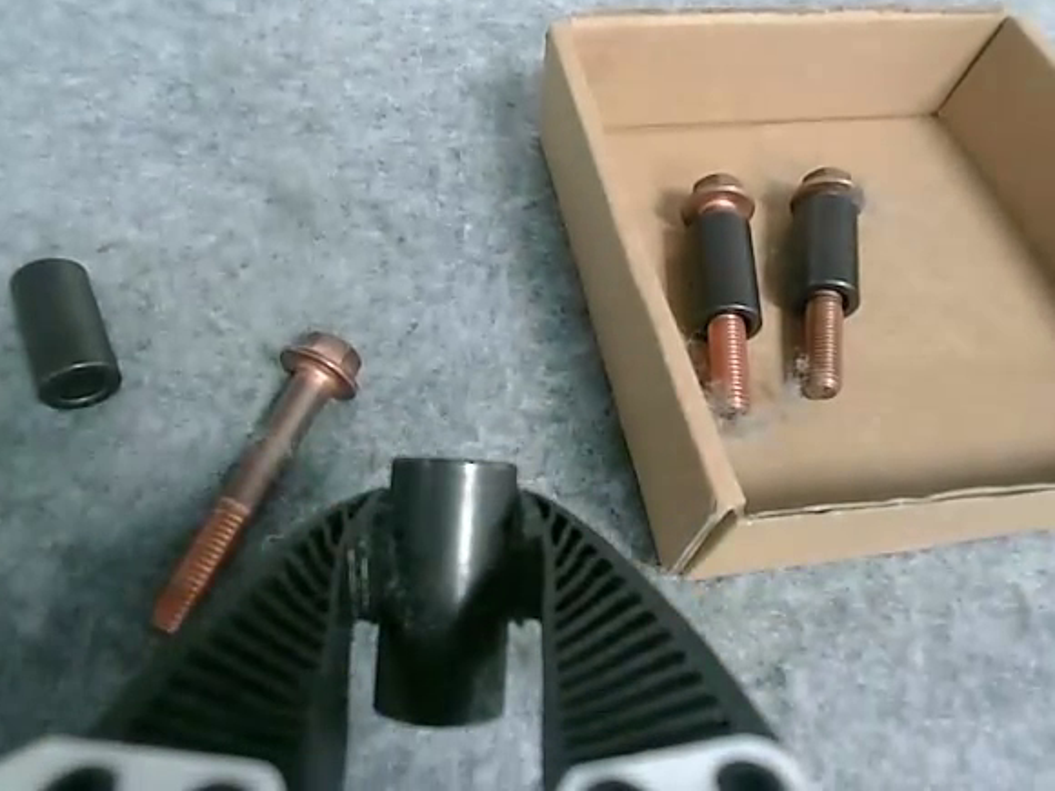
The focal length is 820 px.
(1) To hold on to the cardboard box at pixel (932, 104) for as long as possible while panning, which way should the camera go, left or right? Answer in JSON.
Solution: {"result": "right"}
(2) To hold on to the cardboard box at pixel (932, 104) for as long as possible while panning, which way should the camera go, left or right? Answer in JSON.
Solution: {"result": "right"}
